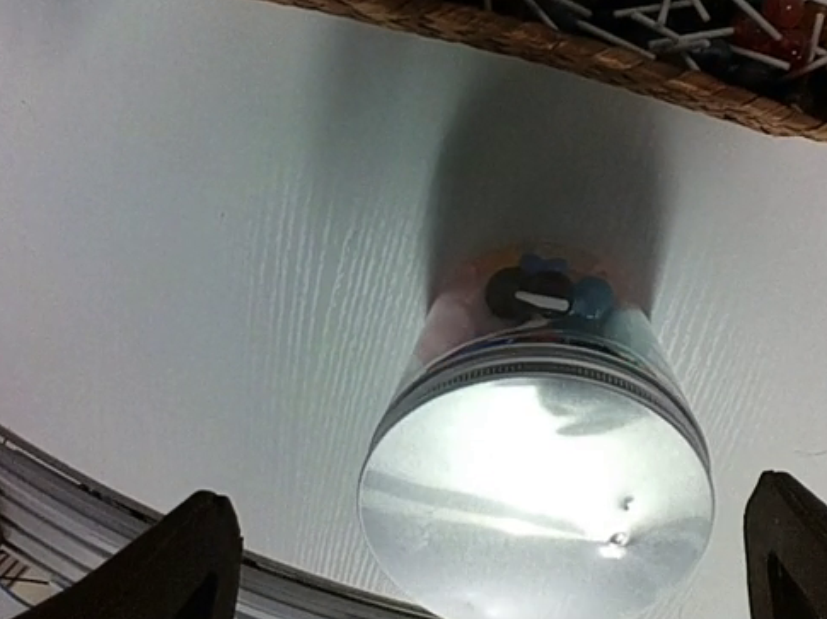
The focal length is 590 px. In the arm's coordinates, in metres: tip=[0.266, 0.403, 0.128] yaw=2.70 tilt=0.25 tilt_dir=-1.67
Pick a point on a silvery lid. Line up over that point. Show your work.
Silvery lid: pixel (537, 503)
Spot straight below the gripper: (489, 452)
Offset right in the image ≈ 0.011 m
Offset up in the image ≈ -0.014 m
Image right, in the arm's axes = (cos(yaw), sin(yaw)) = (cos(2.70), sin(2.70)) = (-0.904, 0.427)
Image up, in the arm's axes = (-sin(yaw), cos(yaw)) = (-0.427, -0.904)
Move = offset right × image right + offset up × image up = 0.011 × (-0.904, 0.427) + (-0.014) × (-0.427, -0.904) = (-0.004, 0.017) m
Goal = tip + move = (0.266, 0.403) + (-0.004, 0.017) = (0.262, 0.420) m
Distance to move = √((-0.004)² + 0.017²) = 0.017 m
Lined up before moving (within 0.02 m)? 0.017 < 0.02, so yes
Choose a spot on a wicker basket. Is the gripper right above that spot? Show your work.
Wicker basket: pixel (461, 14)
Spot straight below the gripper: (489, 452)
Offset right in the image ≈ -0.006 m
Offset up in the image ≈ 0.091 m
Image right, in the arm's axes = (cos(yaw), sin(yaw)) = (cos(2.70), sin(2.70)) = (-0.904, 0.427)
Image up, in the arm's axes = (-sin(yaw), cos(yaw)) = (-0.427, -0.904)
Move = offset right × image right + offset up × image up = -0.006 × (-0.904, 0.427) + 0.091 × (-0.427, -0.904) = (-0.033, -0.085) m
Goal = tip + move = (0.266, 0.403) + (-0.033, -0.085) = (0.233, 0.318) m
Distance to move = √((-0.033)² + (-0.085)²) = 0.091 m
Lined up (within 0.02 m)? 0.091 ≥ 0.02, so no
